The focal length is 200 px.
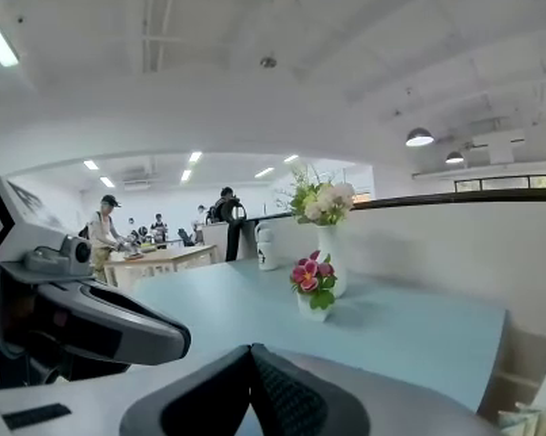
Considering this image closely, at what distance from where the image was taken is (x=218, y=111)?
2.881 m

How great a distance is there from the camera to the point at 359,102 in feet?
13.307

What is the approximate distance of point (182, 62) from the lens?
2.577 metres

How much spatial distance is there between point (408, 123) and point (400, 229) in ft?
17.179

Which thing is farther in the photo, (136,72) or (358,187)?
(358,187)

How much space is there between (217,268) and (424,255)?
898 mm

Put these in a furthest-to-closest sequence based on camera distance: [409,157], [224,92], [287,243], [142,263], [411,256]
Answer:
[409,157] > [224,92] > [142,263] > [287,243] > [411,256]

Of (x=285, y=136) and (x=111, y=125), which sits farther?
(x=285, y=136)

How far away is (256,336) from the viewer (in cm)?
36.8

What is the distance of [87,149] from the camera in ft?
6.618

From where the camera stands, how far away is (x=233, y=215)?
1.394 m

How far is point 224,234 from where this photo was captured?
207.0 cm

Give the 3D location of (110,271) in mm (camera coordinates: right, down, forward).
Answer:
(-1926, 590, 1927)

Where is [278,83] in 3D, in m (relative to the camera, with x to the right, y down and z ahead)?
(0.125, -2.343, 3.280)

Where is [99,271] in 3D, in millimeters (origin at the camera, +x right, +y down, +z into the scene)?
(-2018, 573, 1838)

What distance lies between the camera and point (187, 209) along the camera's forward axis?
5031 mm

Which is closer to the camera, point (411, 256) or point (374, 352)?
point (374, 352)

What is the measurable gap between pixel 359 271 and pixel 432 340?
1.461ft

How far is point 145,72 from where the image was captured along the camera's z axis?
236.0cm

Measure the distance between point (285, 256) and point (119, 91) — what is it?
3158 millimetres

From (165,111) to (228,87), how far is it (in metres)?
1.040

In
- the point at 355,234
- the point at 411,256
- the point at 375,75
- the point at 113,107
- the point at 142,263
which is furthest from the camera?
the point at 375,75

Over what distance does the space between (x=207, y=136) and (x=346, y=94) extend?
9.621 ft
